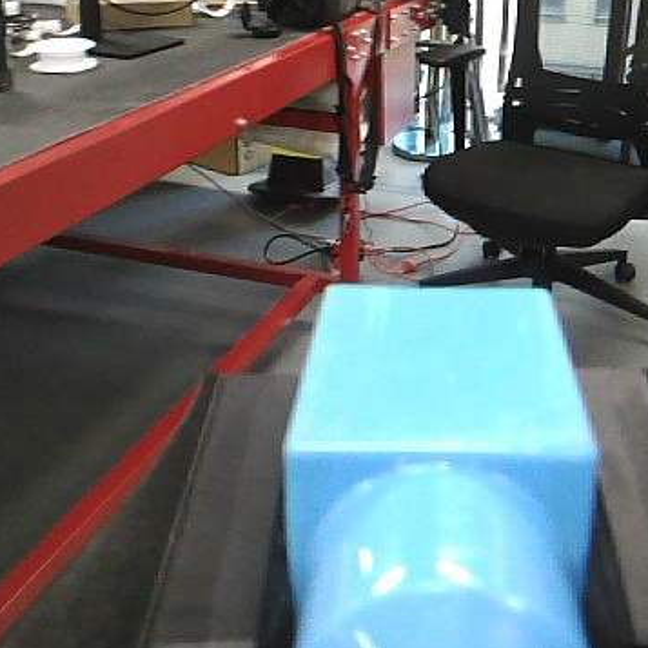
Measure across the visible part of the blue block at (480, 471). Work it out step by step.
Physical size ≈ 2.8 cm
Endpoints: (285, 471), (596, 471)
Apparent size = 596 − 285 = 311 px
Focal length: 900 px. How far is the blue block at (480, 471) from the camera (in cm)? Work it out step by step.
Distance from the camera = focal length × physical size / apparent size = 900 × 2.8 / 311 = 8.1 cm
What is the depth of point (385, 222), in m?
2.774
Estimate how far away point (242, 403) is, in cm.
9.8
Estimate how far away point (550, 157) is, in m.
2.198
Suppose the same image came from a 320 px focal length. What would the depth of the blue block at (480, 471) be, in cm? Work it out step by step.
Distance from the camera = focal length × physical size / apparent size = 320 × 2.8 / 311 = 2.9 cm
